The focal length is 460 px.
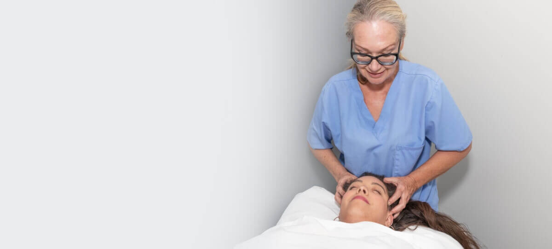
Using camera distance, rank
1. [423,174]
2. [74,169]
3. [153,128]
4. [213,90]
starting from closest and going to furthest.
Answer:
[74,169], [153,128], [213,90], [423,174]

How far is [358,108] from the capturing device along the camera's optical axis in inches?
68.7

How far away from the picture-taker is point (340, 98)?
69.6 inches

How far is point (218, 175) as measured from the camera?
127cm

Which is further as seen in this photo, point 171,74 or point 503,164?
point 503,164

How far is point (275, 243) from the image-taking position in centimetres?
134

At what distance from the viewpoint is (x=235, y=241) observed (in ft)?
4.66

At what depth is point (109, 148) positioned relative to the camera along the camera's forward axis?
2.90ft

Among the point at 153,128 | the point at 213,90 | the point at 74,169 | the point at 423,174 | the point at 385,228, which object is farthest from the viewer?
the point at 423,174

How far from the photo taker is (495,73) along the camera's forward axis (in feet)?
6.37

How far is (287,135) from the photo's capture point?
1.75 meters

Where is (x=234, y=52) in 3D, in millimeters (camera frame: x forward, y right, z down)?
(1302, -117, -206)

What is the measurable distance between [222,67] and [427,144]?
94cm

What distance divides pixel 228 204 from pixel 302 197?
0.54 metres

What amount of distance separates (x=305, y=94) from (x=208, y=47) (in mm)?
770

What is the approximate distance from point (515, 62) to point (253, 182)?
1.21 m

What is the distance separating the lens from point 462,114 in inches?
81.7

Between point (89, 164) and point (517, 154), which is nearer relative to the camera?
point (89, 164)

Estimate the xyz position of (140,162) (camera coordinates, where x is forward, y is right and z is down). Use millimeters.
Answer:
(971, -288, 81)

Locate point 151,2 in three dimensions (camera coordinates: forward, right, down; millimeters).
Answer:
(971, -266, -259)

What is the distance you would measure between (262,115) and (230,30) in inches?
13.8

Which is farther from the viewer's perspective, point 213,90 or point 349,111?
point 349,111

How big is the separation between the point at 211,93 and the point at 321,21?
89 centimetres
